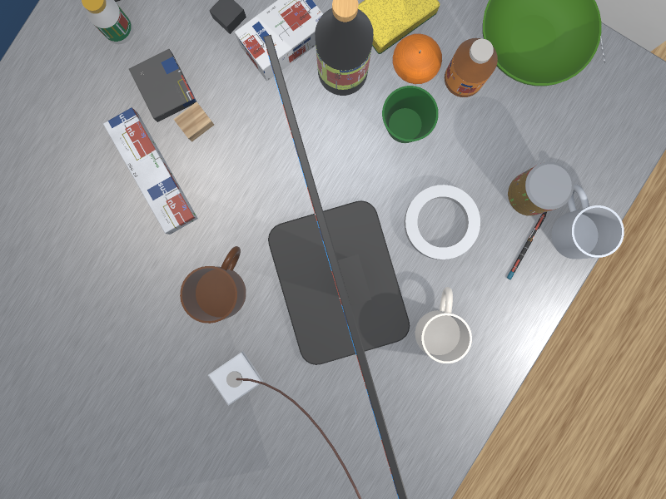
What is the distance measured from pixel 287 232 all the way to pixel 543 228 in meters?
0.386

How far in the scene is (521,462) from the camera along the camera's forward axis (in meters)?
2.118

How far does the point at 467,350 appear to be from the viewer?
3.685 ft

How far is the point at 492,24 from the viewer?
1211 mm

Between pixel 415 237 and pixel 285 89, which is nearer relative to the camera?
pixel 285 89

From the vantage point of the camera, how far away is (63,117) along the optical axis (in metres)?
1.229

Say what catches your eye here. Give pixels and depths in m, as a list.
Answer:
- box (150, 171): 1.187 m

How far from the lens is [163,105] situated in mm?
1201

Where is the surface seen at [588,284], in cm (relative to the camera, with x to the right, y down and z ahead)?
(67.6, 9.3, 213.3)

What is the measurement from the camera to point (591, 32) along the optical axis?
1194 mm

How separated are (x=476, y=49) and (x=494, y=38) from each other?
0.518ft

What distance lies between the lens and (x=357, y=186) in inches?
48.20

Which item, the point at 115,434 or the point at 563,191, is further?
the point at 115,434

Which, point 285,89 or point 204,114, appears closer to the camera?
point 285,89

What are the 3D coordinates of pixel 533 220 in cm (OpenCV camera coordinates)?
(30.3, -4.3, 122.2)

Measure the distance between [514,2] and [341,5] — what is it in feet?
1.324

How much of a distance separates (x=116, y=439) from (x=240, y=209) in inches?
15.48

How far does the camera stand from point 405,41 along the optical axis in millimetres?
1174
